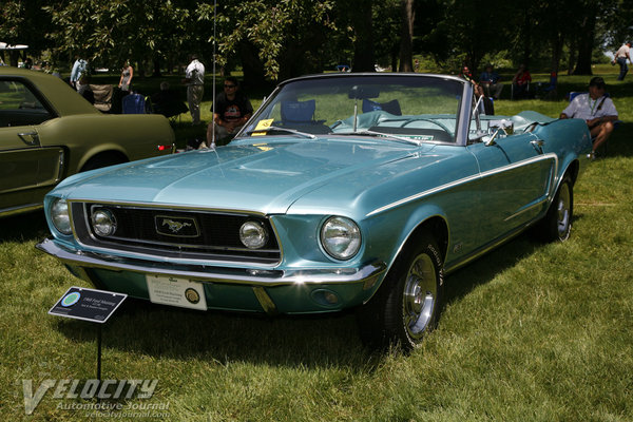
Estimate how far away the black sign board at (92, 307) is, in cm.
288.7
